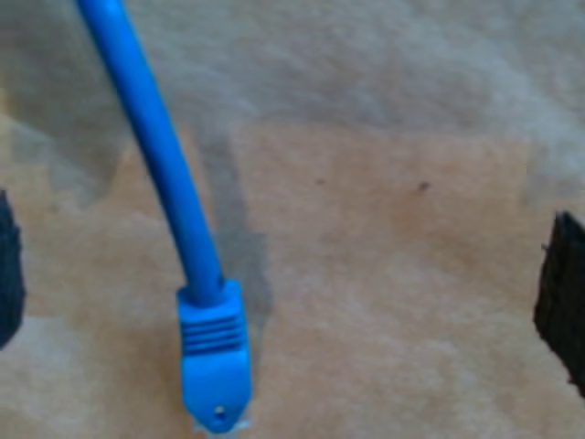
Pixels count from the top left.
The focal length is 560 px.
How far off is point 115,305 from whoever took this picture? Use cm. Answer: roughly 11.4 cm
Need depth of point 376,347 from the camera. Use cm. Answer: roughly 12.0 cm
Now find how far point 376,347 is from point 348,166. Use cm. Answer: roughly 4.0 cm
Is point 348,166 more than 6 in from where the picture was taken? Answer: no
